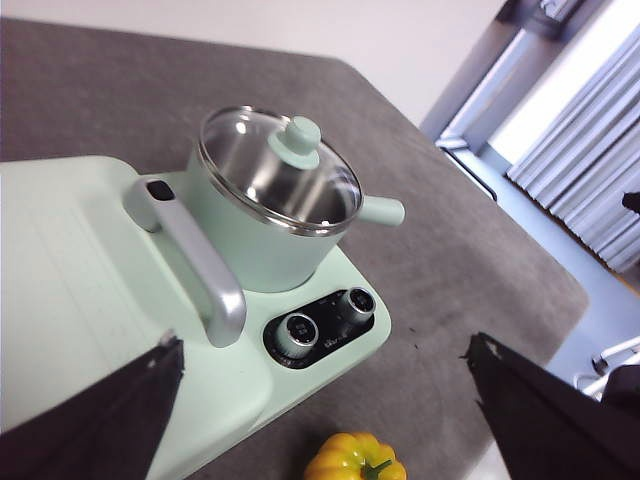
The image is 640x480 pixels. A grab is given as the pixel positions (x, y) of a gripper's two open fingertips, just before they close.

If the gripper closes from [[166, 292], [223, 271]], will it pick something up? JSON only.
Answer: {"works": true}

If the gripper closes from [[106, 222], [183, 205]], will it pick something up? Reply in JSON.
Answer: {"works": false, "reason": "off_balance"}

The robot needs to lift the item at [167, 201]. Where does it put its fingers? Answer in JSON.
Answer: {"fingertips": [[148, 288], [231, 262]]}

